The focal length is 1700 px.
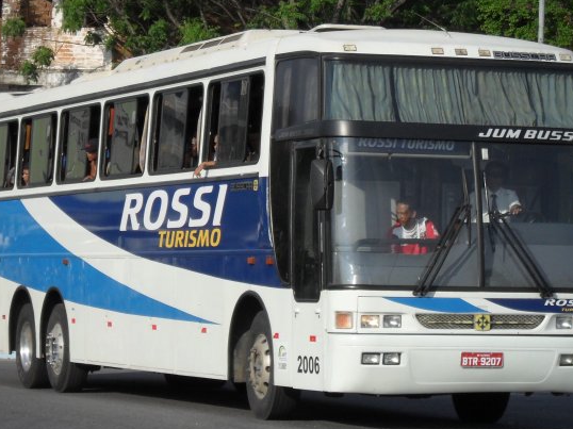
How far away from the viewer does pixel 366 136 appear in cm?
1467

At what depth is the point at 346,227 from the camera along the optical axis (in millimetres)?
14572

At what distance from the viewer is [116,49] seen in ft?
147

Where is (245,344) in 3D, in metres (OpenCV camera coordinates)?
(-0.39, 1.24, 16.27)

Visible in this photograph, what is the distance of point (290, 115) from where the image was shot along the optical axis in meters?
15.4

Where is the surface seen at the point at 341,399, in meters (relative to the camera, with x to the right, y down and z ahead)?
(0.64, 2.16, 19.80)

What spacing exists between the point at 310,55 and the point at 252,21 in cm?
2289

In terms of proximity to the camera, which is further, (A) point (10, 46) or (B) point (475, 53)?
(A) point (10, 46)

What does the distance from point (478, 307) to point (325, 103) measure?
7.27ft

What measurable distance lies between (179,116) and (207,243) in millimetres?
1608

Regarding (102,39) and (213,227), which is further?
(102,39)

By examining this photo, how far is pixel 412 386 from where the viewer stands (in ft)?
47.2

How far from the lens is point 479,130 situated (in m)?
14.9

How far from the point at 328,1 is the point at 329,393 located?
909 inches

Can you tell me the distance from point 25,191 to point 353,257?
8.65m

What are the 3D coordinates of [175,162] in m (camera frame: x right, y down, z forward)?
(-1.17, -0.55, 17.82)

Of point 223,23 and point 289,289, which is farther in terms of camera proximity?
point 223,23

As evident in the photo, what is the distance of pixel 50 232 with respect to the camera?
21.2 metres

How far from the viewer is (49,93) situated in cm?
2196

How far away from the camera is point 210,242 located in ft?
55.6

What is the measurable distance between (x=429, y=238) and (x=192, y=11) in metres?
26.3
